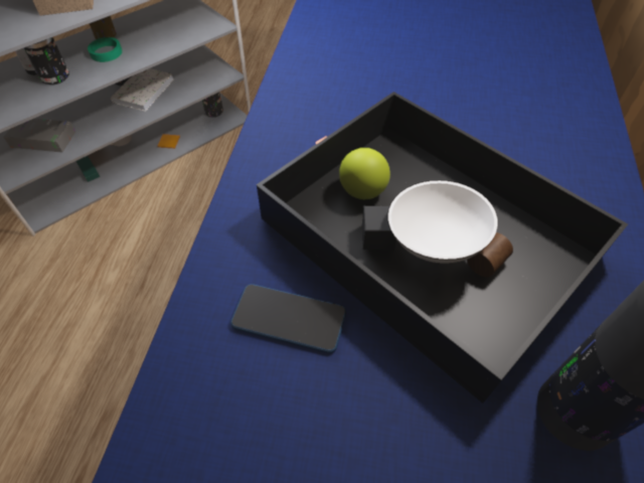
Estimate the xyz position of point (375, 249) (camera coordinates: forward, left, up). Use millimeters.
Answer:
(717, -77, -11)

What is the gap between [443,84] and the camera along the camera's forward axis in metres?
0.961

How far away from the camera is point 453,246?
0.675 m

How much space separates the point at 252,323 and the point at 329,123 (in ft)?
1.372

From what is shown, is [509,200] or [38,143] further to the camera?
[38,143]

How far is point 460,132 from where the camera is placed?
765mm

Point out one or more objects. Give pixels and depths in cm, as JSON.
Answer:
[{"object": "cube", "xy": [377, 228], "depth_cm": 68.4}, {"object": "phone", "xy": [289, 318], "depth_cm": 64.6}, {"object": "cylinder", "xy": [491, 256], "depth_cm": 66.3}, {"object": "bowl", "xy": [442, 221], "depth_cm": 70.5}]

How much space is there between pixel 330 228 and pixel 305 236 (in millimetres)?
73

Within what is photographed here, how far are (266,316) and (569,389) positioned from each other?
14.08 inches

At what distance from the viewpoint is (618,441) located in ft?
1.851

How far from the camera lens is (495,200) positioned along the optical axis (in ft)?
2.548

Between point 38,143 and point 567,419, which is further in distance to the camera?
point 38,143

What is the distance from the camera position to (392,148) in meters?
0.847

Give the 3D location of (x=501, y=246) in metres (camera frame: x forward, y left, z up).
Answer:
(0.673, -0.242, -0.006)

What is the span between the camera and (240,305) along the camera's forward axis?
657 mm

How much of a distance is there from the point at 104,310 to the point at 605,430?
1241mm

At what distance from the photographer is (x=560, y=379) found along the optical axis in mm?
531
